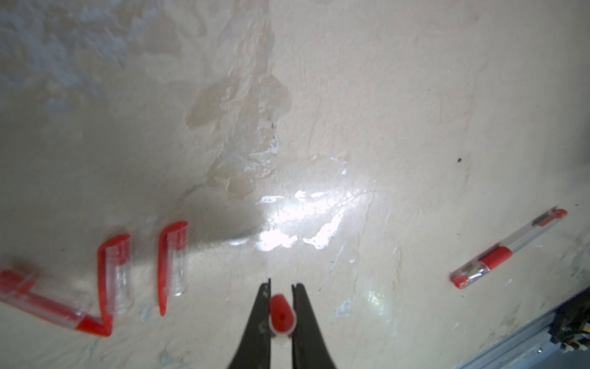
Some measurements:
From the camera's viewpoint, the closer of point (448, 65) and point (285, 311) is point (285, 311).
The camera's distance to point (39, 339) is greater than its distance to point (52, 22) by 0.029m.
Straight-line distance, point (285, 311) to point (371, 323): 0.148m.
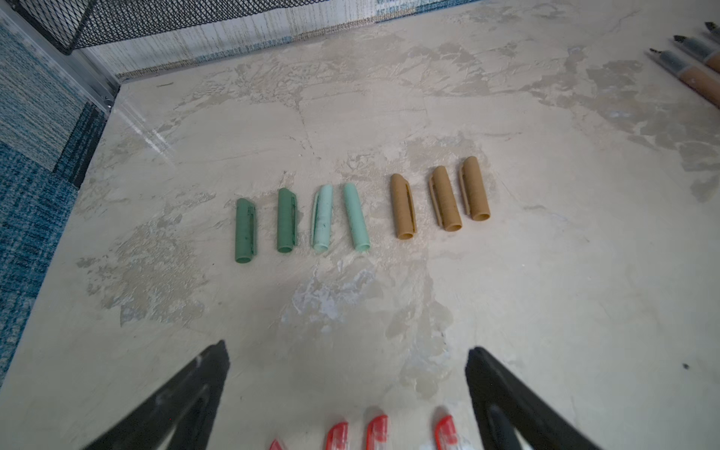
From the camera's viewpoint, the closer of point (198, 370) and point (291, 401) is point (198, 370).
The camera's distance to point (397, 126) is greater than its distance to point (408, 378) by 0.106m.
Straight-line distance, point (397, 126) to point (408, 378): 0.220m.
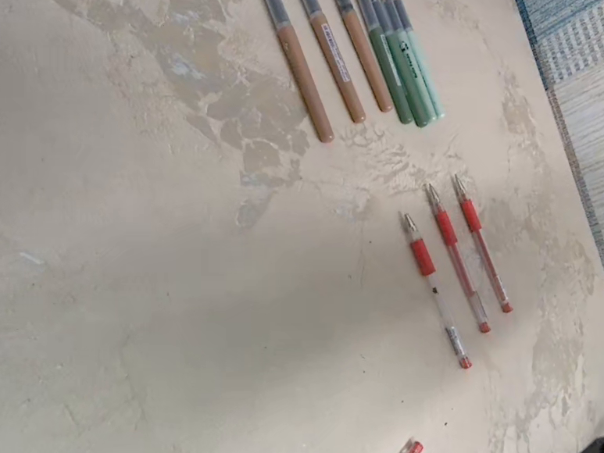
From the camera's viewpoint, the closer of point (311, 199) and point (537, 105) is point (311, 199).
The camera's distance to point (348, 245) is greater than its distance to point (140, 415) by 0.112m.
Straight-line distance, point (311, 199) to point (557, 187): 0.411m.
